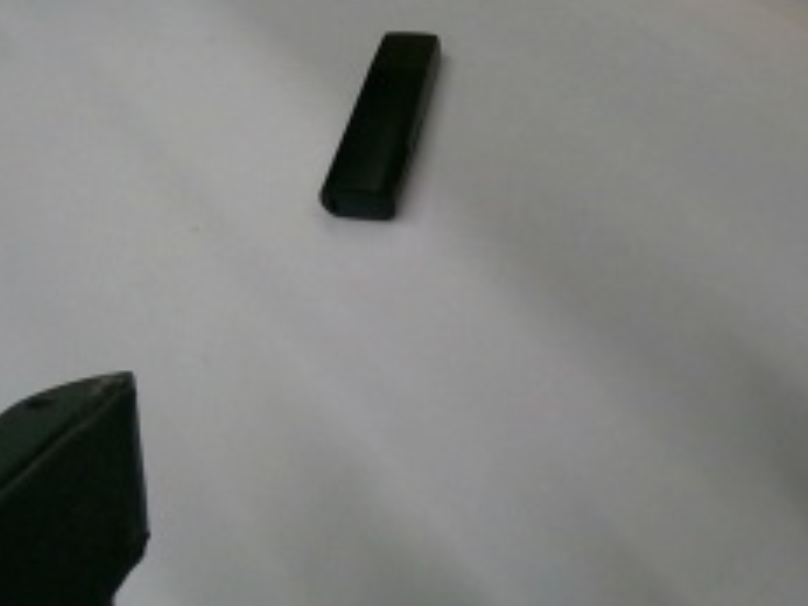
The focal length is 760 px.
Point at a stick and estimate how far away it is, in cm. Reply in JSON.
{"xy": [386, 127], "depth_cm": 18.8}
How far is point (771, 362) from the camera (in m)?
0.15
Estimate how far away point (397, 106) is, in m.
0.19
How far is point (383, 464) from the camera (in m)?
0.15
